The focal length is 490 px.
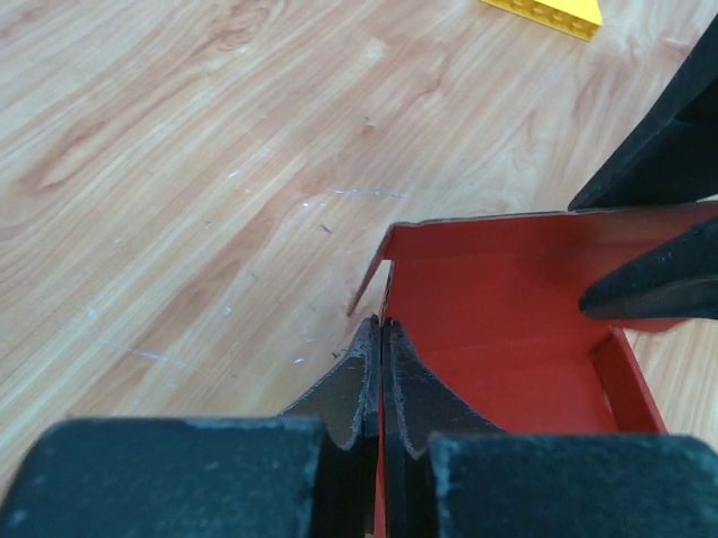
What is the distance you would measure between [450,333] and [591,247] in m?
0.06

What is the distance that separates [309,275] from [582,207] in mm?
142

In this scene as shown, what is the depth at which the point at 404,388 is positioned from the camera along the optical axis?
9.1 centimetres

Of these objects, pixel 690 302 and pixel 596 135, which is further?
pixel 596 135

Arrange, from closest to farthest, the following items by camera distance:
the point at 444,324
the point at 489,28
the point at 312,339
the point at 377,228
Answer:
the point at 444,324 < the point at 312,339 < the point at 377,228 < the point at 489,28

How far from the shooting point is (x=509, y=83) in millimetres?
323

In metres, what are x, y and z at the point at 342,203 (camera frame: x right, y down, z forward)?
(-0.008, -0.035, 0.262)

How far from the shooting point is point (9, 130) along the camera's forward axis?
9.61 inches

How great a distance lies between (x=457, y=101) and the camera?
307 mm

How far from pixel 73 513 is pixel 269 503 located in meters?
0.01

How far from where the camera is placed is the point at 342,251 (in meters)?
0.25

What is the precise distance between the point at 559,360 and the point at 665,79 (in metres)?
0.27

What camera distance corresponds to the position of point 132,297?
0.731 feet

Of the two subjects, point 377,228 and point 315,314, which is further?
point 377,228

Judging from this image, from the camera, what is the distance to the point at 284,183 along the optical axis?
0.26 meters

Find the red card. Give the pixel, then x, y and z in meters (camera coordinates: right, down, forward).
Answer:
(498, 325), at (0.052, 0.021, 0.176)

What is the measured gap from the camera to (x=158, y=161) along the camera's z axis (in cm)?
25.2

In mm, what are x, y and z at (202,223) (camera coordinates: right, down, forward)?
(-76, -22, 243)
